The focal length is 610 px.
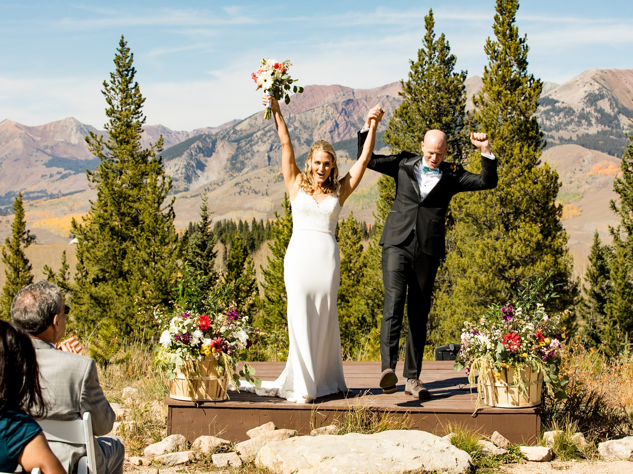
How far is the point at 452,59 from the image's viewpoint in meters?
18.0

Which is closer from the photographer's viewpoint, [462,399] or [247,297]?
[462,399]

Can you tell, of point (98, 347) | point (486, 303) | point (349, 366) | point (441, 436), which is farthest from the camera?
point (486, 303)

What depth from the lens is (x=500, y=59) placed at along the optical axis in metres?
15.6

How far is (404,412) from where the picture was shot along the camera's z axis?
493cm

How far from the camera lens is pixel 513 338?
477cm

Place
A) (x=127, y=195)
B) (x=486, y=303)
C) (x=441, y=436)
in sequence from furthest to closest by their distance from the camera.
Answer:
(x=127, y=195)
(x=486, y=303)
(x=441, y=436)

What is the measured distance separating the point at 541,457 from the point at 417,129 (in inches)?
547

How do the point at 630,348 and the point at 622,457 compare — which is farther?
the point at 630,348

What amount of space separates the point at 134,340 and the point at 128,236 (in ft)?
15.0

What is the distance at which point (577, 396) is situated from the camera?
19.0 feet

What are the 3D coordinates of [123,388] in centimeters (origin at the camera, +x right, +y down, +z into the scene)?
(-229, 181, 723)

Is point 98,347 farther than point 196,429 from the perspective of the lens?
Yes

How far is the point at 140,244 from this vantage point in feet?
54.0

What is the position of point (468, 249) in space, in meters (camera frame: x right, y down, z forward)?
(3.84, 0.33, 15.47)

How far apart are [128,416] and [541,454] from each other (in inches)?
144

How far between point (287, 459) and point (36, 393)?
221 centimetres

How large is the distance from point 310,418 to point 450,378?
74.6 inches

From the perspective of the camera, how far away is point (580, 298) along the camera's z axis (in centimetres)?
1567

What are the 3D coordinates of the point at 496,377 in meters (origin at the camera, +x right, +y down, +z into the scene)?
(1.42, 1.11, 4.82)

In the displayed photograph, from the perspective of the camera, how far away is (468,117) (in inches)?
707

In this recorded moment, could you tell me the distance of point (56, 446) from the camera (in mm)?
2788

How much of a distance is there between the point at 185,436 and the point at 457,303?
37.4 feet
